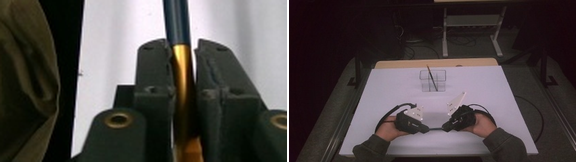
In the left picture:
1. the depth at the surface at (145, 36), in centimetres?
21.8 cm
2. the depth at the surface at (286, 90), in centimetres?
19.4 cm
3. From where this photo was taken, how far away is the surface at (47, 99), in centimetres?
33.6 cm
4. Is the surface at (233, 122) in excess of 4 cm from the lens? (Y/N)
Y
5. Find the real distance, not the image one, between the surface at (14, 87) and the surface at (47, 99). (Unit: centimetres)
3.3 cm
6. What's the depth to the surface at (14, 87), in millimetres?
318 mm
